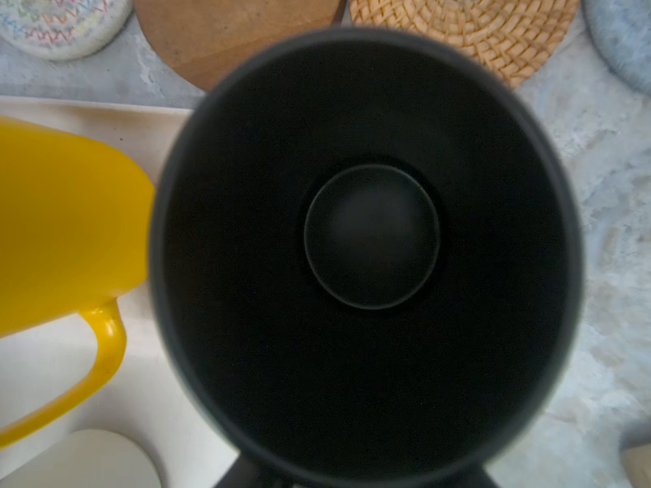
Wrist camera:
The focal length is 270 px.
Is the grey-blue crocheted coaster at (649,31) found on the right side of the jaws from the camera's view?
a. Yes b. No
a
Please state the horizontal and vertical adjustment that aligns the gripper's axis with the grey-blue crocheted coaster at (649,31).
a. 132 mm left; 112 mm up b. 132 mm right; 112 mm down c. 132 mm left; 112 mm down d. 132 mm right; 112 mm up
d
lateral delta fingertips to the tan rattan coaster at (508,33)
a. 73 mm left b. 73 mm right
b
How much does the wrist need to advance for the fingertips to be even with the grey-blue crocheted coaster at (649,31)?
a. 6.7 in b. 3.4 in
b
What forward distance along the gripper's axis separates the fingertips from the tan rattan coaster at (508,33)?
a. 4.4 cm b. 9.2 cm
b
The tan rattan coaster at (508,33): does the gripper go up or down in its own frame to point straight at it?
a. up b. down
a
